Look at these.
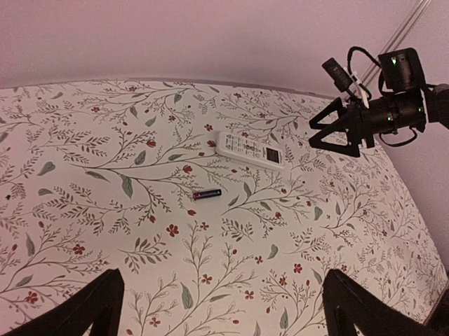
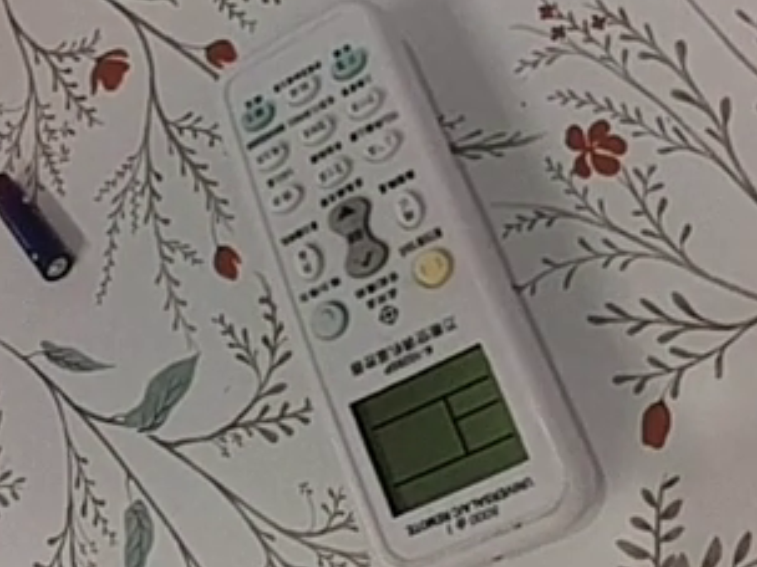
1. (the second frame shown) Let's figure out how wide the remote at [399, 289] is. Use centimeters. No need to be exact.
Something like 5 centimeters.
